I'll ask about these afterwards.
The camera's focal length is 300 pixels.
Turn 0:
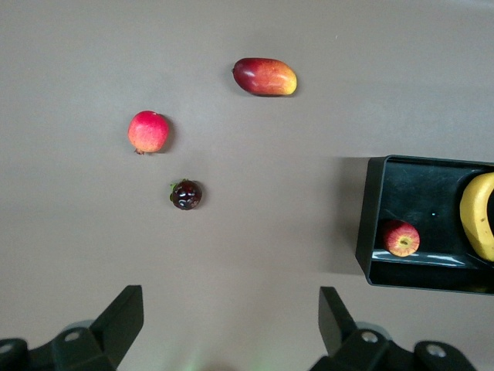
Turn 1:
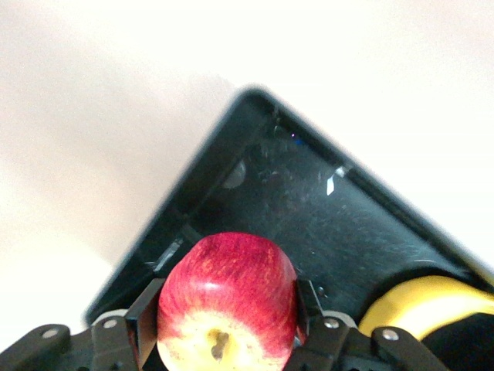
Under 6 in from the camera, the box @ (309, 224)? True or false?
false
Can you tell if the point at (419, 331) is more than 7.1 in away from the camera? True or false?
true
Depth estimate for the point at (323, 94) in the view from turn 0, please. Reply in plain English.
The range from the camera to the point at (323, 94) in the view from turn 0 is 23.5 in.
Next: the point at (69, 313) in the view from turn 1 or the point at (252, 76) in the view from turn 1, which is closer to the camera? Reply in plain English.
In the comparison between the point at (69, 313) in the view from turn 1 and the point at (252, 76) in the view from turn 1, the closer to the camera is the point at (252, 76) in the view from turn 1.
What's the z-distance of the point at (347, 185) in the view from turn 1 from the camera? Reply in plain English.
Relative to the camera, the point at (347, 185) in the view from turn 1 sits at a depth of 11.0 in.
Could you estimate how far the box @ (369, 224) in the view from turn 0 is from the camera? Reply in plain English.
The depth of the box @ (369, 224) in the view from turn 0 is 22.3 in.
